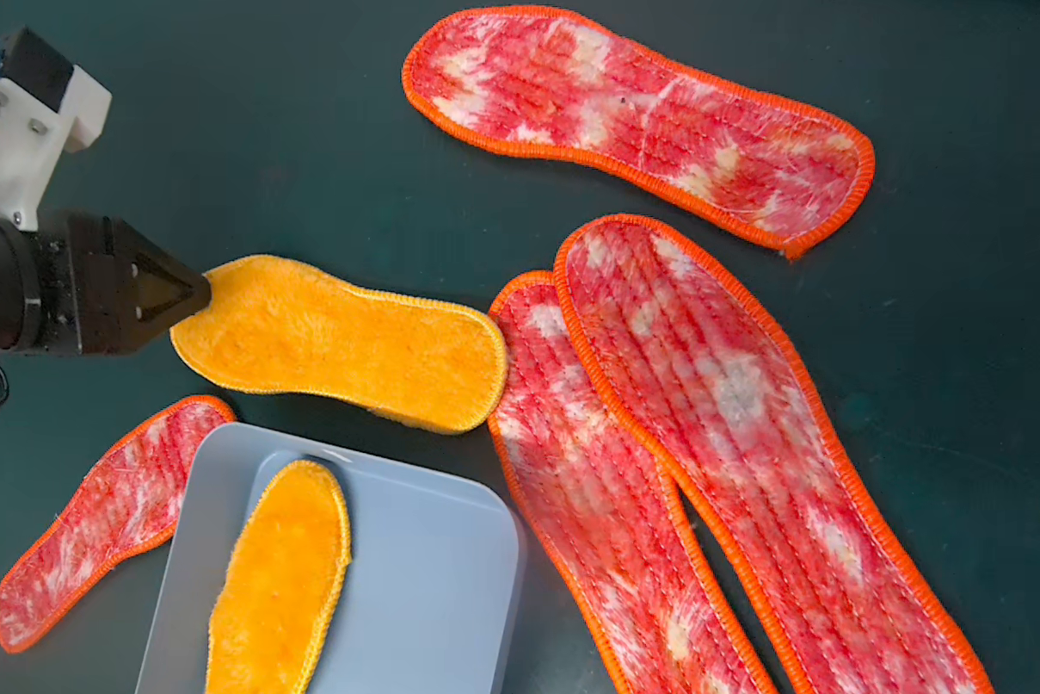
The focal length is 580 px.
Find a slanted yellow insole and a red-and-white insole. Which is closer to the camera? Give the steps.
Slanted yellow insole: pixel (290, 331), depth ≈ 33.6 cm
Red-and-white insole: pixel (691, 359), depth ≈ 25.2 cm
Comparison: 25.2 < 33.6
Closer: red-and-white insole
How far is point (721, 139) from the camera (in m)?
0.261
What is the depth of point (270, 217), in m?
0.373
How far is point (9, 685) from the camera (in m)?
0.401
